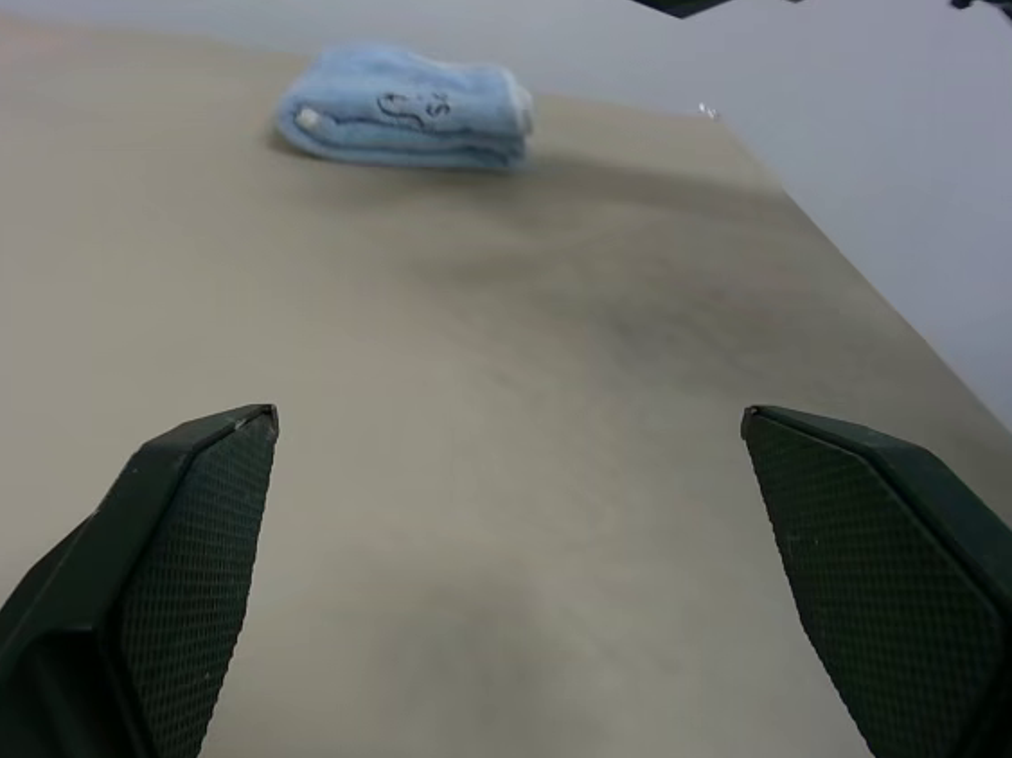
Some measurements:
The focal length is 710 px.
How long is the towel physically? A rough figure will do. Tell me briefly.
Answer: 15 centimetres or so.
